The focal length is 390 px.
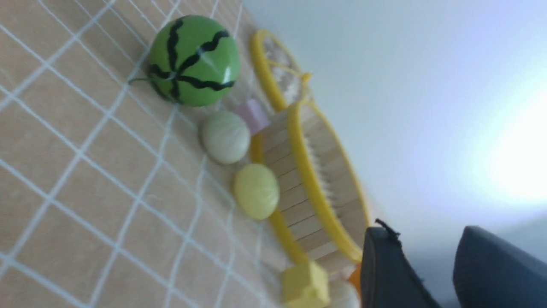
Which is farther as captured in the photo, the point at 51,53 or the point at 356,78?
the point at 356,78

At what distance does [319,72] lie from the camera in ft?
2.633

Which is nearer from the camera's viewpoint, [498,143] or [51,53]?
[51,53]

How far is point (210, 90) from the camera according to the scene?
320mm

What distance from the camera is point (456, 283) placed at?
0.112 metres

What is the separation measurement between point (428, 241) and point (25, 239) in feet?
3.792

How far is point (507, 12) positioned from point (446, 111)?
8.98 inches

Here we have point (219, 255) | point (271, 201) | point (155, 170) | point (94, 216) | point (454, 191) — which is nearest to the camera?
point (94, 216)

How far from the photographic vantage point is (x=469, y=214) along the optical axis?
108.9cm

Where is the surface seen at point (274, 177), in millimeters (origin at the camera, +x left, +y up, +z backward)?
(1, -19, -400)

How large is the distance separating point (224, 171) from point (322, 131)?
25.2 cm

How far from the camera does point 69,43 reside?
0.873 feet

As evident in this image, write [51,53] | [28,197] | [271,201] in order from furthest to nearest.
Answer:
[271,201], [51,53], [28,197]

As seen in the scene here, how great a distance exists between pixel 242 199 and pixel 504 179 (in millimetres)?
882

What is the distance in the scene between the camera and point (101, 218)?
0.225 meters

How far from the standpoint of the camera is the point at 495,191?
1.031 m

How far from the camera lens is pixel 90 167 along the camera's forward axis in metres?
0.233

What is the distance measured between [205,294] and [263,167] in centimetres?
15.2

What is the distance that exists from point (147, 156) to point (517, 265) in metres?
0.245

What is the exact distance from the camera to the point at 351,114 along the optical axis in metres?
0.868

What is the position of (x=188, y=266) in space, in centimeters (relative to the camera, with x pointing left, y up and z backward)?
(6.2, -7.6, -27.3)

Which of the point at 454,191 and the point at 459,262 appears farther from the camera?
the point at 454,191

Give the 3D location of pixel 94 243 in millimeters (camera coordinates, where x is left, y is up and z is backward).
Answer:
(100, -46, -213)
